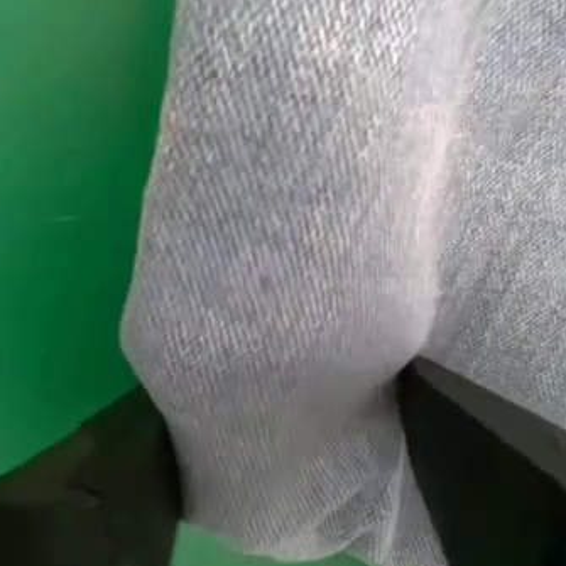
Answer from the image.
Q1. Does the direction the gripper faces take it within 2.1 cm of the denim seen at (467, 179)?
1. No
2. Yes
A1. 1

